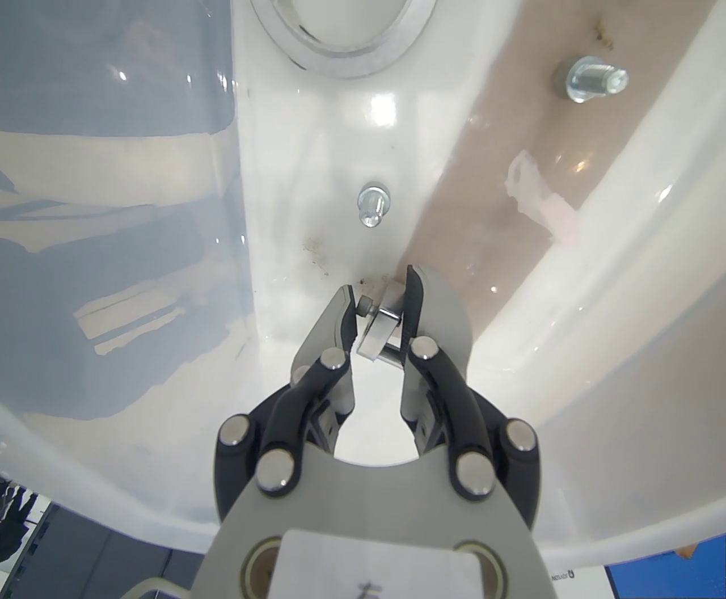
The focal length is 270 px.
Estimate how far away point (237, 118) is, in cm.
9.1
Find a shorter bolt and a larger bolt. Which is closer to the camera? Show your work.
Shorter bolt: at (372, 205), depth ≈ 11.0 cm
Larger bolt: at (589, 79), depth ≈ 7.5 cm
Comparison: 7.5 < 11.0
Closer to the camera: larger bolt
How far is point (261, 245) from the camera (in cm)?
12.4
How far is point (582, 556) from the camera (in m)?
0.109
